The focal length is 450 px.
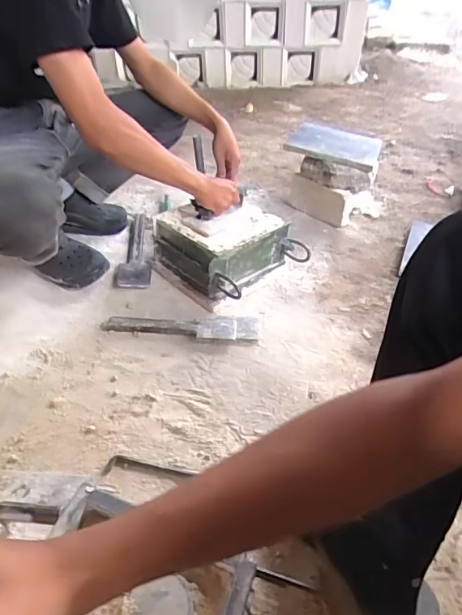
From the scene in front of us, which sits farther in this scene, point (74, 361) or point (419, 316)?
point (74, 361)

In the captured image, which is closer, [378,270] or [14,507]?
[14,507]

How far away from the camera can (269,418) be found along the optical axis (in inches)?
31.77

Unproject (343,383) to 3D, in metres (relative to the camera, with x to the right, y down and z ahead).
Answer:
(0.211, 0.144, 0.850)

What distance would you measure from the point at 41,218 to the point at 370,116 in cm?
199.3

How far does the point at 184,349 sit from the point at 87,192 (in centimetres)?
48.8

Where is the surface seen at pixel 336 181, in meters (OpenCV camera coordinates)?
(0.288, -0.343, 1.233)

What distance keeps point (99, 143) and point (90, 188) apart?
342mm

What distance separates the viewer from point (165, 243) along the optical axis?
3.402ft

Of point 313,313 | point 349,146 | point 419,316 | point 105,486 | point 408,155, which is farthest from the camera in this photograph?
point 408,155

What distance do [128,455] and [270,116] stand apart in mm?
1639

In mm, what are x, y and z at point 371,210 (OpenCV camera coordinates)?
(429, -295, 1381)

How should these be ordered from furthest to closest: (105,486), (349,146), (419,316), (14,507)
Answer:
(349,146), (105,486), (14,507), (419,316)

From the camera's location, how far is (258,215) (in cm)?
107.3

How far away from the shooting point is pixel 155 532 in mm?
275

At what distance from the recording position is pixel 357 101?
243.0cm

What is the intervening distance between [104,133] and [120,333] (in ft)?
1.286

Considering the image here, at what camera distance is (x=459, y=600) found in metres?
0.604

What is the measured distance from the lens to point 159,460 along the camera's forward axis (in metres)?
0.744

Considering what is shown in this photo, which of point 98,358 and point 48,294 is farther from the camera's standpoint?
point 48,294

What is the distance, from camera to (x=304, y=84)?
2339 millimetres

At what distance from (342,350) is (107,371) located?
47.0 centimetres

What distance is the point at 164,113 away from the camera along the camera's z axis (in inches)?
44.42
